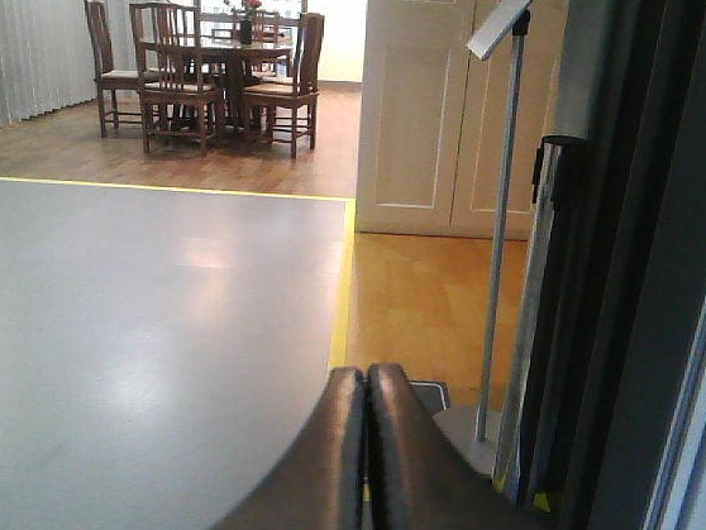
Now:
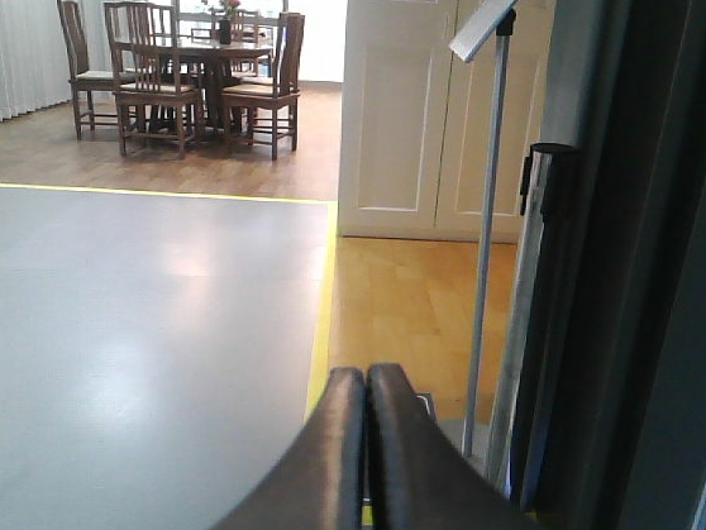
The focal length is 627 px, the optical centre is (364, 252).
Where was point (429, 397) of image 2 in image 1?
[444, 386]
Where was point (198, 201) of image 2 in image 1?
[219, 197]
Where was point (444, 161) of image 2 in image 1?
[461, 159]
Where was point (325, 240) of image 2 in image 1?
[343, 236]
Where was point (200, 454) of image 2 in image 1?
[224, 435]
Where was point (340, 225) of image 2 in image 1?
[358, 222]
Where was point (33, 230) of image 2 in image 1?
[61, 224]
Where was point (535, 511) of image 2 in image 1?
[545, 492]
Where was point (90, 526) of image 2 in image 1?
[121, 499]
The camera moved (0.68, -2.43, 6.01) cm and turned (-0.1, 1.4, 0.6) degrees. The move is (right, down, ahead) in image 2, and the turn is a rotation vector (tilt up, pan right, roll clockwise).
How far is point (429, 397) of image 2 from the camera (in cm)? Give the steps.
Same point in image 1: (444, 386)
Lens distortion: small
With the camera's turn undone = (444, 386) rotated by (0.1, -1.4, -0.6) degrees = (430, 384)
Shift in y = 384 - 397 = -13 px
Pixels from centre = 384 - 252 = 132 px
Depth = (focal length * move down - pixels from centre * move ahead) / shift = (627 * (-2.43) - 132 * 6.01) / (-13) = (-1523.61 - 793.32) / (-13) = -2316.93 / (-13) = 178.2 cm
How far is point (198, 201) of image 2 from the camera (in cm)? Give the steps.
Same point in image 1: (219, 197)
Lens distortion: small
With the camera's turn undone = (219, 197) rotated by (0.1, -1.4, -0.6) degrees = (202, 197)
Shift in x = 202 - 198 = 4 px, too small to triangulate
Depth ~ 331.9 cm
